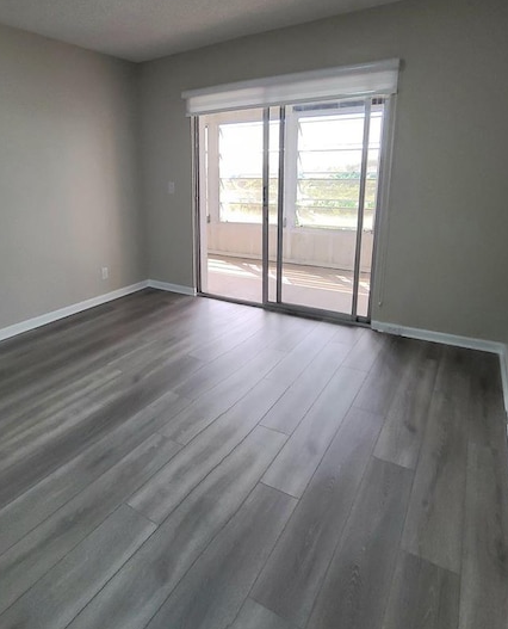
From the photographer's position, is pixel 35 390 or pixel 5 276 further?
pixel 5 276

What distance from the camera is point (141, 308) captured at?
4.01m

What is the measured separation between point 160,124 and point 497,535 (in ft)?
13.8

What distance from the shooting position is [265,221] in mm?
3755

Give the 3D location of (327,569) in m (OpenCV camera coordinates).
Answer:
(0.25, 0.89, 1.53)

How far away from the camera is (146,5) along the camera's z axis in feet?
7.92

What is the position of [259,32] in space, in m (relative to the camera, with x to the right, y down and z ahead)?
(0.04, -2.52, 3.15)

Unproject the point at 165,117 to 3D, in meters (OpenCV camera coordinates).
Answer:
(-0.98, -2.17, 3.89)

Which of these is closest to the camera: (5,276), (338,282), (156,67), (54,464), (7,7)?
(54,464)

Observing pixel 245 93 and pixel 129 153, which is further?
pixel 129 153

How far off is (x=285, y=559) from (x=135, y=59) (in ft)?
14.6

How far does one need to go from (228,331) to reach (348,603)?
2293 millimetres

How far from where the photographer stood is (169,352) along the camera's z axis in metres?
3.06

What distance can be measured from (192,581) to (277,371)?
60.0 inches

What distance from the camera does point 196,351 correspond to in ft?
10.1

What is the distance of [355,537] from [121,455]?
1.12 metres

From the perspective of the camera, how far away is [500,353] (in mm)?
3107

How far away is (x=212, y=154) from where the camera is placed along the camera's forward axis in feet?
19.4

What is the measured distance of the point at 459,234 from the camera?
9.87 feet

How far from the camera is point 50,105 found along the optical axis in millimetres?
3110

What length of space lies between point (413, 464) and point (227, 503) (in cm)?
93

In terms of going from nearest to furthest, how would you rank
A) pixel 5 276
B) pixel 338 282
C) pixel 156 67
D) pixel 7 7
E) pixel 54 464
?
pixel 54 464 < pixel 7 7 < pixel 5 276 < pixel 156 67 < pixel 338 282

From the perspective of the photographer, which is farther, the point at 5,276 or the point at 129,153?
the point at 129,153
